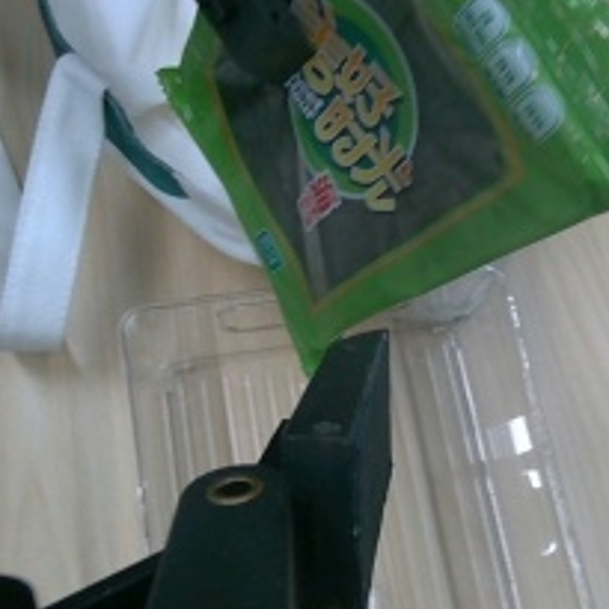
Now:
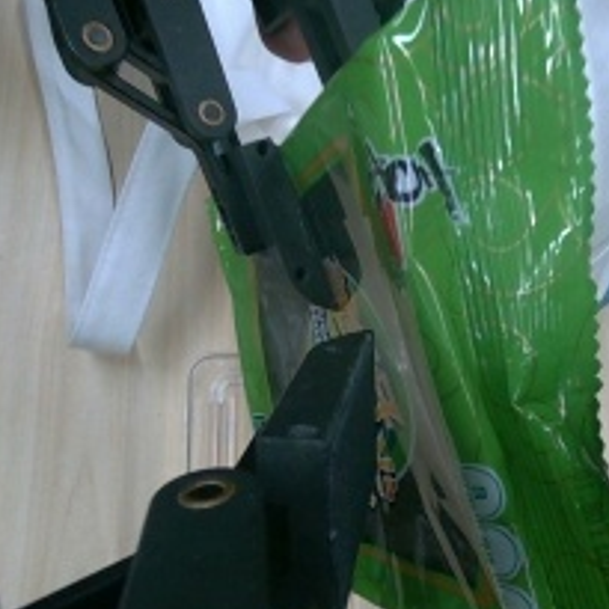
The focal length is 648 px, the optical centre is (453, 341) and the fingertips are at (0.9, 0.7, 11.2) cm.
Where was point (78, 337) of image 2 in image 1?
[4, 333]
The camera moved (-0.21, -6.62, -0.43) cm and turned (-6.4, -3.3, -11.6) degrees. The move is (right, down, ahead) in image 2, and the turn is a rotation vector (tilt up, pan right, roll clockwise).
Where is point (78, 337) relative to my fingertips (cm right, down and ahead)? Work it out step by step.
Match in image 1: (4, 333)
Lens distortion: small
Corrected for the turn = (4, 333) rotated by (6.4, 3.3, 11.6) degrees = (68, 177)
Shift in y = 177 − 337 = -160 px
Pixels from centre = 177 − 341 = -164 px
Depth = (focal length × move down − pixels from centre × move ahead) ÷ shift = (648 × (-6.62) − (-164) × (-0.43)) ÷ (-160) = (-4289.76 − 70.52) ÷ (-160) = -4360.28 ÷ (-160) = 27.3 cm
Right of the camera ≈ -16.0 cm
Down from the camera ≈ -0.2 cm
Offset = (right, down, depth) − fingertips = (-16.0, -0.2, 27.3) − (0.9, 0.7, 11.2) = (-16.9, -0.9, 16.1) cm
Would the fingertips close on that exact spot? no
